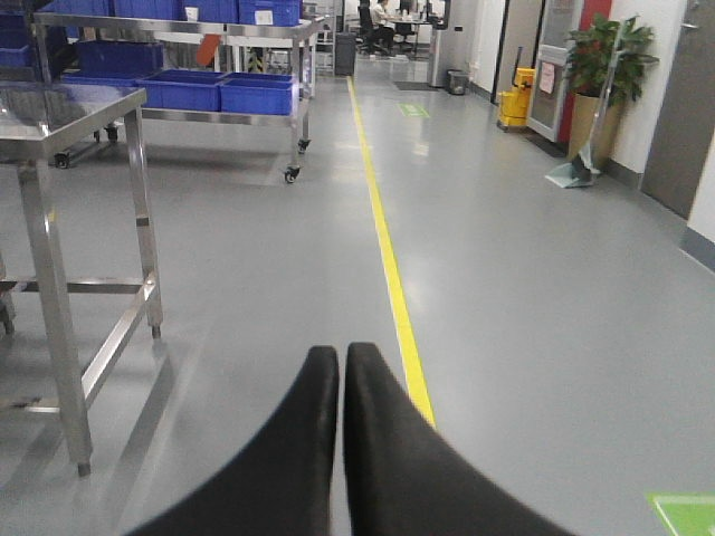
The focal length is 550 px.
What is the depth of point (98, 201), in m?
2.81
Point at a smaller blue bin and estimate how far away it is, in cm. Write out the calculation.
Pixel: (244, 95)
Edges: (221, 94), (290, 97)
Apparent size = √((290 - 221)² + (97 - 94)²) = 69 px
Physical size ≈ 39.1 cm
Depth = focal length × physical size / apparent size = 550 × 39.1 / 69 = 311.7 cm
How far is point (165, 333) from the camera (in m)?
1.79
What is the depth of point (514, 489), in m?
1.28
